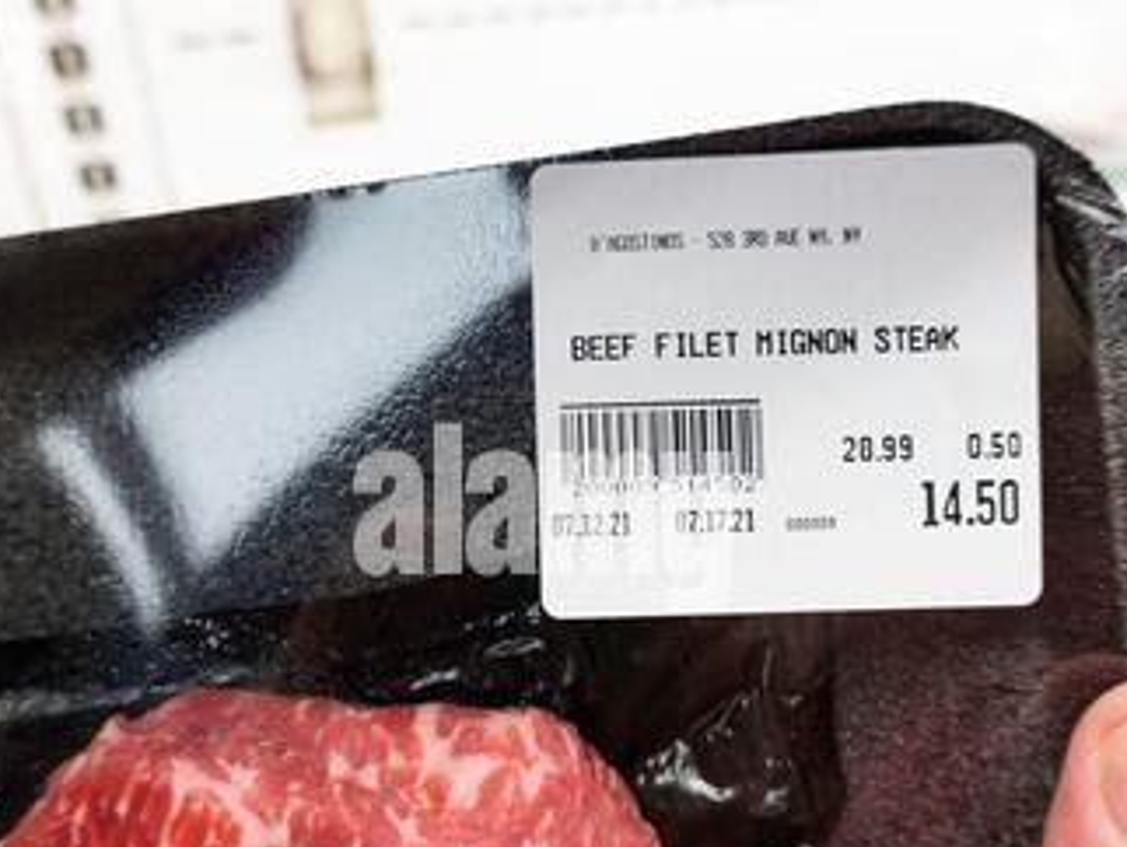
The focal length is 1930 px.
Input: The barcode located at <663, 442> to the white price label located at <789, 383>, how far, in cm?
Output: 1.5
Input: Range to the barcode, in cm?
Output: 21.4
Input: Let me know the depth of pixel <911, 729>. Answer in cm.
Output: 23.8
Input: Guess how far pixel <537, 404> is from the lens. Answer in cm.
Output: 21.6
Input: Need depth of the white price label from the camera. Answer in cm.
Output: 21.3
